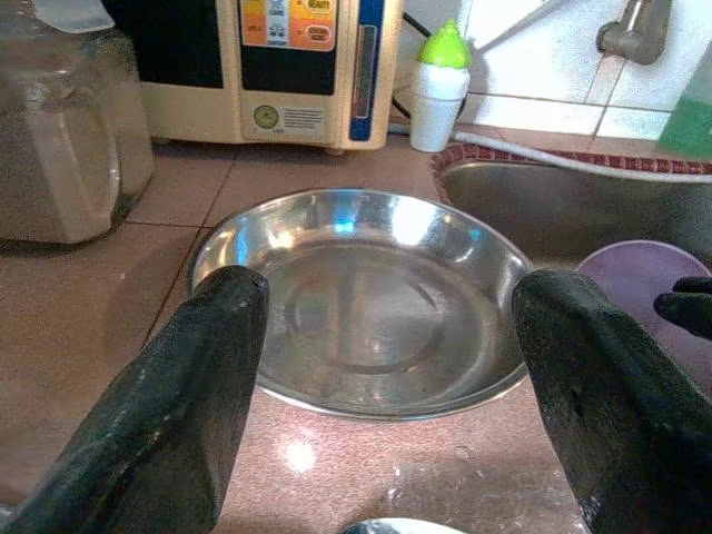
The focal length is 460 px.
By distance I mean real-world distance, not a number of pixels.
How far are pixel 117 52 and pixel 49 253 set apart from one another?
0.411ft

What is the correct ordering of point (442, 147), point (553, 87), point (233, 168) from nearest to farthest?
point (233, 168) → point (442, 147) → point (553, 87)

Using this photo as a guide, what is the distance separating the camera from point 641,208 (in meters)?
0.497

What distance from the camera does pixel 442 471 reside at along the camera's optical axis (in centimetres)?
18.4

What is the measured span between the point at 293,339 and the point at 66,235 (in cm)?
14.7

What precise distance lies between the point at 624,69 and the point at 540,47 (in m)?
0.110

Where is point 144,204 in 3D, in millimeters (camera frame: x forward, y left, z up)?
(315, 153, 45)

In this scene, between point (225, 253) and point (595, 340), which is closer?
point (595, 340)

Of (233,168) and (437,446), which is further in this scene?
(233,168)

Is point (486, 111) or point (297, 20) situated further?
point (486, 111)

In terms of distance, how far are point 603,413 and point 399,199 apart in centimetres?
23.0

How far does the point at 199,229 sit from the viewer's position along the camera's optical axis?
0.983ft

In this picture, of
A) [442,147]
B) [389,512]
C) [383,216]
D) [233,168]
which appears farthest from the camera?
[442,147]

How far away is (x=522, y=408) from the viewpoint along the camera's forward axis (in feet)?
0.700

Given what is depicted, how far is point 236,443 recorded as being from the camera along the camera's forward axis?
81mm

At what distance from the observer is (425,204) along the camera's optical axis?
0.283m

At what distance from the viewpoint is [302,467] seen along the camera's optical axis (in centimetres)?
17.9

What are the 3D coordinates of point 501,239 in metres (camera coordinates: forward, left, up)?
(0.263, -0.084, 0.016)

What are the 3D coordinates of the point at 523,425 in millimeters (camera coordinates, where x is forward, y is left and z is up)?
(206, -77, -74)

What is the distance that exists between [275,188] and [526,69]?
33.9 cm

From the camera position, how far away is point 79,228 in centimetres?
25.4

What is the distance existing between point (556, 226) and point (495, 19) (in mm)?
234

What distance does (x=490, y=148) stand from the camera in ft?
1.554
